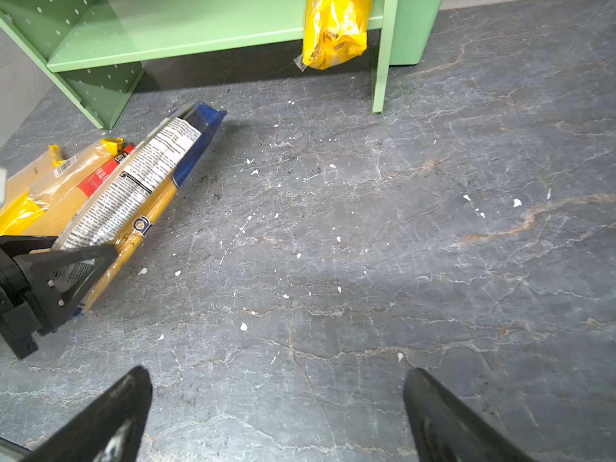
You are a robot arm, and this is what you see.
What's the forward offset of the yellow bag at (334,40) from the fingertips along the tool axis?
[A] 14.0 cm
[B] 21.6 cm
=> B
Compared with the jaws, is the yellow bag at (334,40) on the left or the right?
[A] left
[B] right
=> B
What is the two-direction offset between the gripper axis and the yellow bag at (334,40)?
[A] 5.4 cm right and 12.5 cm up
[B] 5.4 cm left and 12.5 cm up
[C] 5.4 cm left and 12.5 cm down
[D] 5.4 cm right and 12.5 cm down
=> A
